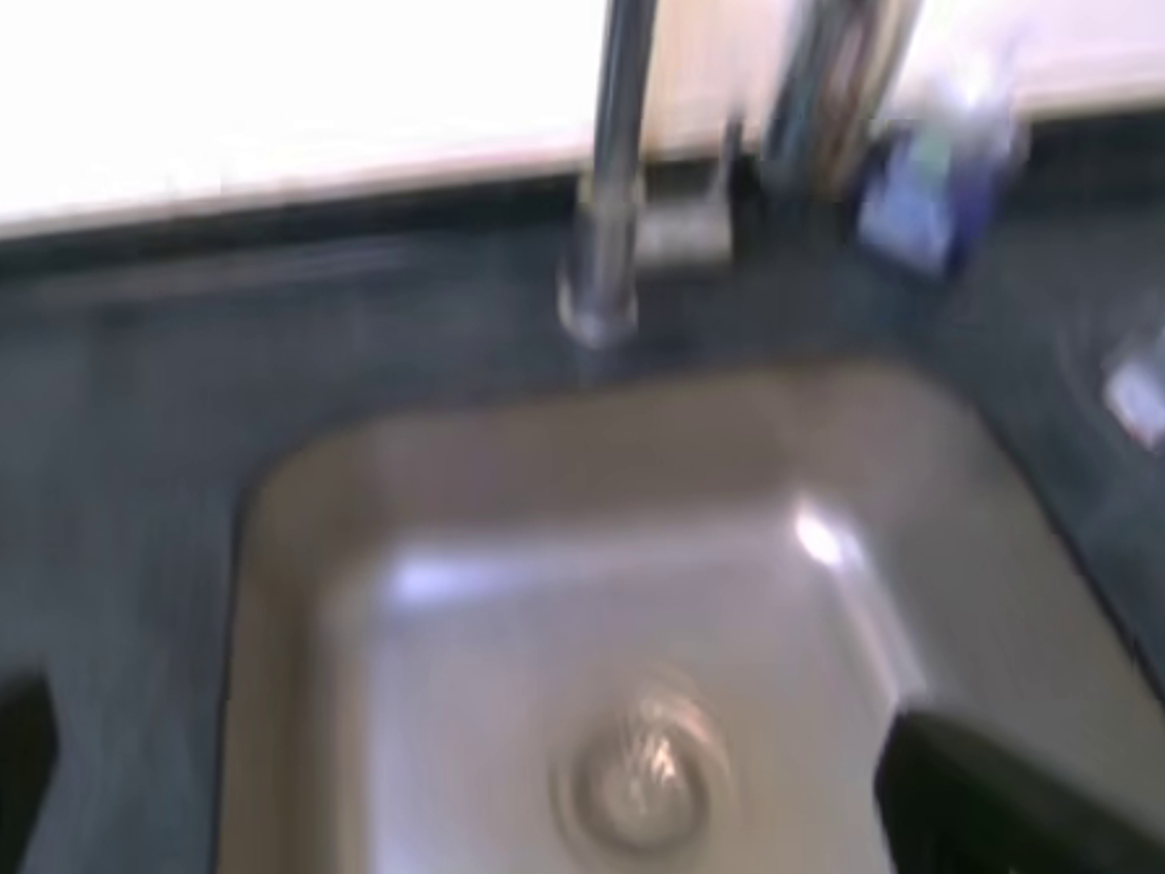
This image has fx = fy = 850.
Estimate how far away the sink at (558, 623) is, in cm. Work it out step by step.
Real size ~ 41.3 cm
Edge pixels: (234, 623), (1106, 623)
Size in pixels = 1106 - 234 = 872 px
Depth = focal length * real size / size in pixels = 850 * 41.3 / 872 = 40.3 cm
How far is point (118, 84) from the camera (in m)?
0.476
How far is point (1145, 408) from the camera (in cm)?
46.0
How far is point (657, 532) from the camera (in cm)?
44.0
